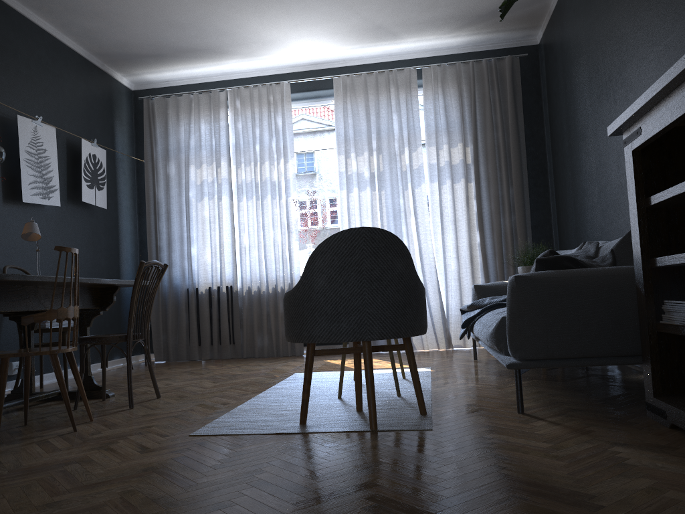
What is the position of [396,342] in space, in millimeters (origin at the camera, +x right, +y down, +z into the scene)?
(341, 480, 3757)

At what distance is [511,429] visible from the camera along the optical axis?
2.24 meters

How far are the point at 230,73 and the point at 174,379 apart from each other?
3410mm

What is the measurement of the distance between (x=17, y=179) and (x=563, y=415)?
4.20 m

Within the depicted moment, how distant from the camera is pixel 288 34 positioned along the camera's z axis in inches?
215

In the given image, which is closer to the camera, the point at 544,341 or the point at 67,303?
the point at 544,341

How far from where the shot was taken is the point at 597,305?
2412mm

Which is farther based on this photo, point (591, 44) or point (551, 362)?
point (591, 44)

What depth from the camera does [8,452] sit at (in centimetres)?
235

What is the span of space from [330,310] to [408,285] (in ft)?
1.14

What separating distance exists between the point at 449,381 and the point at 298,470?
1.90 m

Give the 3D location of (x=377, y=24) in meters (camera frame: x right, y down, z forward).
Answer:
(0.32, -2.19, 5.38)

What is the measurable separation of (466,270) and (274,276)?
1.90 m

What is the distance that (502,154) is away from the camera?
567 cm

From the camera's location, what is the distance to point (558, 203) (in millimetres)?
5497

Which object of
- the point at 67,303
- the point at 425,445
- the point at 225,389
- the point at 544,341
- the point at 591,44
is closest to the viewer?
the point at 425,445

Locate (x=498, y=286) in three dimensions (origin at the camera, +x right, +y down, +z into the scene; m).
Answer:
(1.19, 0.15, 4.52)

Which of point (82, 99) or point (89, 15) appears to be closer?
point (89, 15)

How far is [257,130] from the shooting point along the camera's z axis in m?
6.08

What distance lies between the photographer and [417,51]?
19.8 feet

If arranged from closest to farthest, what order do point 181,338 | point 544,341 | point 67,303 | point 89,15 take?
point 544,341
point 67,303
point 89,15
point 181,338

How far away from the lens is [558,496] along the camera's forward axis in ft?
4.88

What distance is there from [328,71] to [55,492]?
5.22 m
